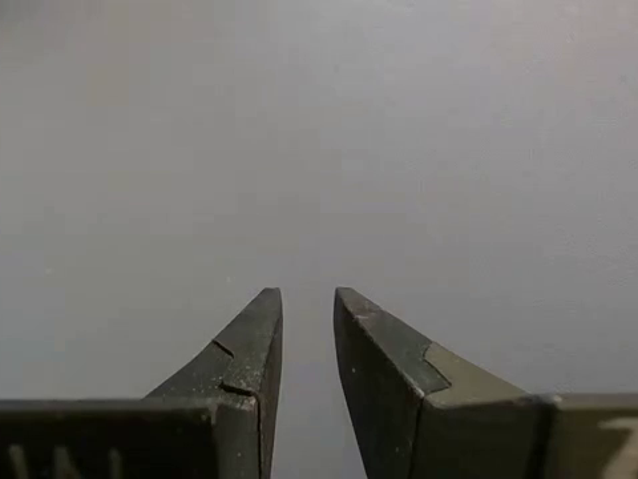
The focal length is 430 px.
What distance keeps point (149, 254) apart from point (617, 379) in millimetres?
200

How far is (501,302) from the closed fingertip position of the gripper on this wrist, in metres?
0.090

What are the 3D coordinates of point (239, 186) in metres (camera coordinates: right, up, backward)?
(-0.041, 0.027, -0.220)

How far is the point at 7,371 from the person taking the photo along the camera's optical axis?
0.202 meters

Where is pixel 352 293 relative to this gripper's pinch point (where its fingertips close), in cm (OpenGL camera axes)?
(0.7, 0.6, 0.7)

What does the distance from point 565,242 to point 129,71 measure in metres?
0.278

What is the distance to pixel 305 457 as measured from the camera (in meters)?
0.159

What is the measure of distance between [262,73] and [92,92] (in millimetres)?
129

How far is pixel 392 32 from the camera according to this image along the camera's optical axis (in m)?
0.242

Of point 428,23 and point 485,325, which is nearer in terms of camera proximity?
point 485,325

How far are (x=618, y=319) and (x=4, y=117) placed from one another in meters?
0.389

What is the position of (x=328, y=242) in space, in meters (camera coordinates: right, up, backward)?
(0.004, -0.002, -0.195)

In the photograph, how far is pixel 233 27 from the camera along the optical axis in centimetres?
27.9

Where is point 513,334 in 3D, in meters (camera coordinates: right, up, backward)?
(0.070, -0.035, -0.163)

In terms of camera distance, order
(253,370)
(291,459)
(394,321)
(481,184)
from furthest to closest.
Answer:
1. (481,184)
2. (291,459)
3. (394,321)
4. (253,370)

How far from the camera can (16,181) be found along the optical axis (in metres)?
0.265

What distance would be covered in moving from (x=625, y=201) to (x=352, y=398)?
0.148 metres

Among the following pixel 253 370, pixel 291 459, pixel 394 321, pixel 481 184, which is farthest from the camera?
pixel 481 184

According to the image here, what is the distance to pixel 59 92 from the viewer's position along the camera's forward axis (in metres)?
0.297

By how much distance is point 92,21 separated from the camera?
32.8 centimetres

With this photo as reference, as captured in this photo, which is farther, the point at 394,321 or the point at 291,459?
the point at 291,459

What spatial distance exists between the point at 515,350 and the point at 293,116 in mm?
154

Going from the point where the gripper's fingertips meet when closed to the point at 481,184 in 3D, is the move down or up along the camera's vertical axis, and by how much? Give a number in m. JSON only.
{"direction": "up", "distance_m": 0.043}

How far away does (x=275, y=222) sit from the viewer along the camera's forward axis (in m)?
0.206

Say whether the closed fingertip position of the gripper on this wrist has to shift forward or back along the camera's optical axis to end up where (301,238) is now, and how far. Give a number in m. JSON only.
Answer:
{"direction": "forward", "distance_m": 0.090}

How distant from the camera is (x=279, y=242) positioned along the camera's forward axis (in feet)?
0.658

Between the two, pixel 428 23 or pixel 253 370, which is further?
pixel 428 23
